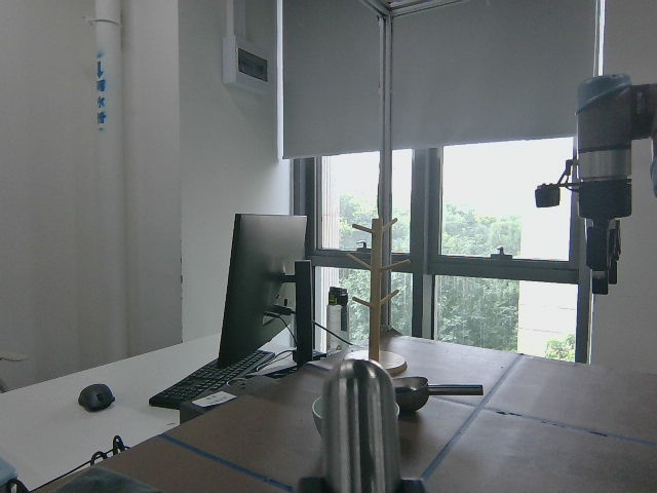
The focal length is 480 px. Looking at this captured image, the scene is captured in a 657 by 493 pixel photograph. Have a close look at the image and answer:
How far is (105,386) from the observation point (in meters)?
1.145

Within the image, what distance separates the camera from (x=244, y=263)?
39.40 inches

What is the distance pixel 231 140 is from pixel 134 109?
50.4 centimetres

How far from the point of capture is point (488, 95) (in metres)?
2.361

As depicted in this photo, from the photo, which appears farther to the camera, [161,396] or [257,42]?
[257,42]

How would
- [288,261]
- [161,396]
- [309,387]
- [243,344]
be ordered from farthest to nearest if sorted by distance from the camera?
[288,261]
[161,396]
[243,344]
[309,387]

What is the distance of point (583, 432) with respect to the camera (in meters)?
0.774

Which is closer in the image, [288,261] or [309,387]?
[309,387]

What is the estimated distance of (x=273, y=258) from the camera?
1168mm

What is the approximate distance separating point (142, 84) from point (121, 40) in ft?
0.863

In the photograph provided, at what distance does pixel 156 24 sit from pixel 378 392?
258.7cm

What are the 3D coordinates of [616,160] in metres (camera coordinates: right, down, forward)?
(0.450, -0.139, 0.746)

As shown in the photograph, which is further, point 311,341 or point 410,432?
point 311,341

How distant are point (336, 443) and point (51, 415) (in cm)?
115.6

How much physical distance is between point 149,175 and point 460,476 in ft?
7.160

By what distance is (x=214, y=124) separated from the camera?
8.211 ft

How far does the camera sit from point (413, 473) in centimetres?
65.0

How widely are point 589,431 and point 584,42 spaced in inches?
77.16

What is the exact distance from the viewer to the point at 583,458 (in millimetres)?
692

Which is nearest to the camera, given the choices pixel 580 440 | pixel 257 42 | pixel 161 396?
pixel 580 440

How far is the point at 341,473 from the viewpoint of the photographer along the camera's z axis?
0.133m

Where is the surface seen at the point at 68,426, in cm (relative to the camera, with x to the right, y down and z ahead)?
(-55.0, 37.5, 100.5)

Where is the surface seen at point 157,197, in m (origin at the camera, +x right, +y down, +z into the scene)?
(-0.860, -0.259, 2.396)
